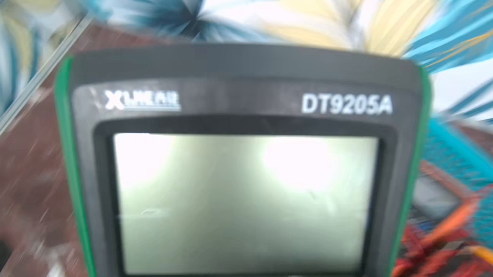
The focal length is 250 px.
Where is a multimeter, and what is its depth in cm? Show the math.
Location: (244, 154)
Endpoints: (76, 216), (405, 216)
Span in the image = 405 − 76 = 329 px
Real span ≈ 8.1 cm
Depth = focal length × real span / span in the image = 250 × 8.1 / 329 = 6.2 cm
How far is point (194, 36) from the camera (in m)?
0.555
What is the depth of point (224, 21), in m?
0.500
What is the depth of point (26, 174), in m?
0.423
